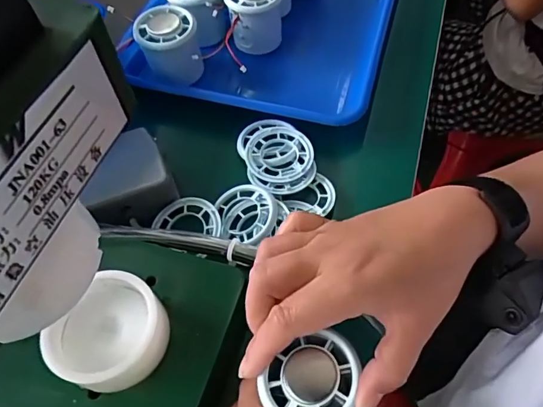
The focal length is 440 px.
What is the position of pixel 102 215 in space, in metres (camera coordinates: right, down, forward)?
(-0.125, 0.009, 0.342)

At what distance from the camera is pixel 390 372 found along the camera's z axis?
227 millimetres

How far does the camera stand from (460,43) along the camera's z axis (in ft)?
2.556

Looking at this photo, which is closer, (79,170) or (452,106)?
(79,170)

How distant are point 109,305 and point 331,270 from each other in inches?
5.37

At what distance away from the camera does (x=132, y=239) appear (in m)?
0.308

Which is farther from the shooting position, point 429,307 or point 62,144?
point 429,307

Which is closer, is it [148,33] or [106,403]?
[106,403]

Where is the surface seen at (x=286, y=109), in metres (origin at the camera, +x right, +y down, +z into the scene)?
(0.014, -0.083, 0.388)

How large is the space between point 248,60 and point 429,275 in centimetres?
32.6

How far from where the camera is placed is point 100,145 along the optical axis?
13.0 cm

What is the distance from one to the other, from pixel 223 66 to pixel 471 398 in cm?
37.5

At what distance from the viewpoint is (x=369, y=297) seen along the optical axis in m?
0.225

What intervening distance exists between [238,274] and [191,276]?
30 millimetres

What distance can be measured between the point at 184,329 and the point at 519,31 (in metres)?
0.687

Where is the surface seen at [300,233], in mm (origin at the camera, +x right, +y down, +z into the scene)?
(17, 18, 259)

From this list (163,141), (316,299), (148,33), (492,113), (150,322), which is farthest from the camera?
(492,113)

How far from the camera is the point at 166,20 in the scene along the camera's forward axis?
40.6 cm

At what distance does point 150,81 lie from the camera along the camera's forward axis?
16.25 inches

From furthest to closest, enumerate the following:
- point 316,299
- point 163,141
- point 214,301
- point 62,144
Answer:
point 163,141 → point 214,301 → point 316,299 → point 62,144

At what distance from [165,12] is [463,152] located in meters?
0.684

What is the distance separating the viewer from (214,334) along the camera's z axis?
0.890 ft

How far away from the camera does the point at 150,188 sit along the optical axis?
0.344 meters
